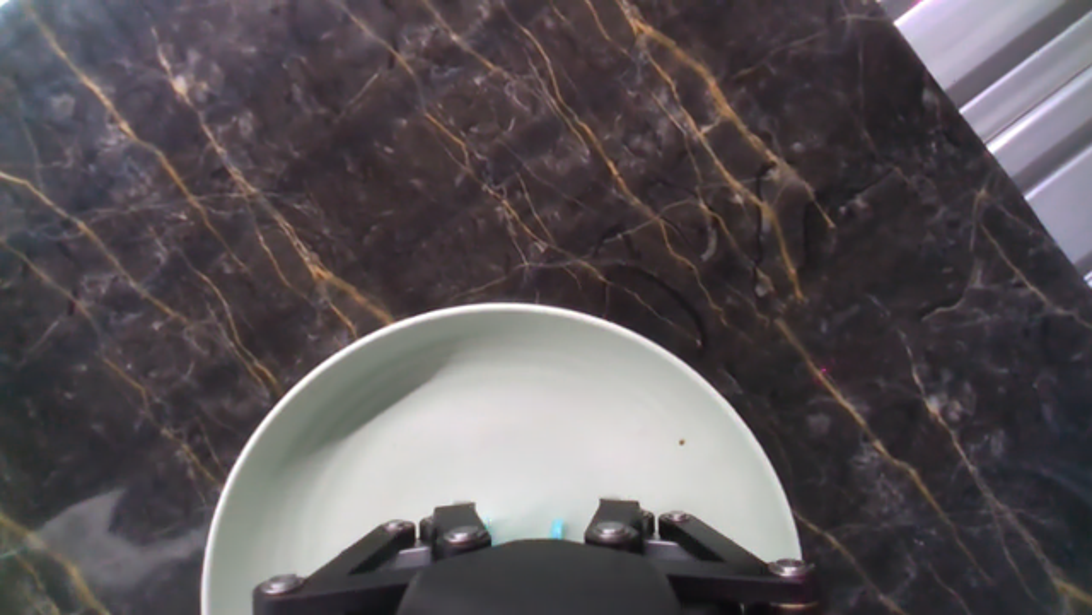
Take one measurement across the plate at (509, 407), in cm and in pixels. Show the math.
True span ≈ 16.6 cm
Edges: (230, 473), (740, 420)
Apparent span = sqrt((740 - 230)^2 + (473 - 420)^2) = 513 px
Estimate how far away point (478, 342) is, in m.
0.266
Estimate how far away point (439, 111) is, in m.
0.279
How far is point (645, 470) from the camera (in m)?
0.278
